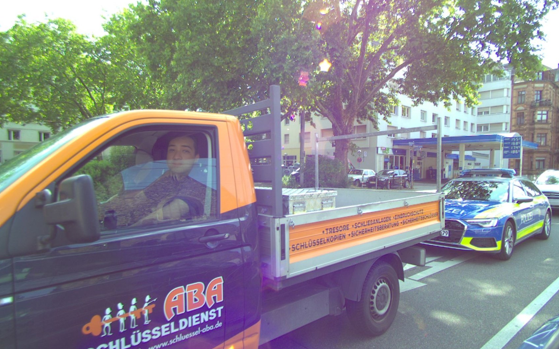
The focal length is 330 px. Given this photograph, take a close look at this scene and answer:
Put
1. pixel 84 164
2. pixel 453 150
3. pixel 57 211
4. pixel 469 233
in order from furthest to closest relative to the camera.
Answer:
pixel 453 150, pixel 469 233, pixel 57 211, pixel 84 164

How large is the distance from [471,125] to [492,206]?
58.8m

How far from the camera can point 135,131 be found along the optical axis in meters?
1.84

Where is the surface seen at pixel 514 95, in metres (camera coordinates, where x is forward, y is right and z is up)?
(56.39, 39.29, 12.76)

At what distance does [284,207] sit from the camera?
15.9 feet

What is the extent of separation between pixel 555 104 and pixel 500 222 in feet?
206

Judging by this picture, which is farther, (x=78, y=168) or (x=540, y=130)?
(x=540, y=130)

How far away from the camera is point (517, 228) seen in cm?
616

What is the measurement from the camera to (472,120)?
57138mm

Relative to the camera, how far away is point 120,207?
2059mm

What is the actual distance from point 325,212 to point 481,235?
278 centimetres

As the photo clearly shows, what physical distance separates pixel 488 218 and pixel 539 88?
6397cm

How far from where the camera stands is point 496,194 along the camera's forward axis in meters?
7.42

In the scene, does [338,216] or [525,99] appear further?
[525,99]

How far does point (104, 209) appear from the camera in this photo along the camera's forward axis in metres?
2.11

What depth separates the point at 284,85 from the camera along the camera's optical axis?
7.05 ft

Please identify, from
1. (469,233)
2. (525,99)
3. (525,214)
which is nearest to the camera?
(469,233)

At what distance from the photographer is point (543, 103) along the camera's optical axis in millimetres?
53306

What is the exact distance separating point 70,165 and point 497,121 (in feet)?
224

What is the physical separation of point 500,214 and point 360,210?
2874mm

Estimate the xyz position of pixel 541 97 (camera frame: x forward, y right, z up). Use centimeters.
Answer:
(5352, 4152, 1168)

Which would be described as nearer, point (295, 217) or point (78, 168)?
point (78, 168)

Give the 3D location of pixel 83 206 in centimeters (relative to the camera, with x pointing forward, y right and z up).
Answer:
(173, -105, -17)
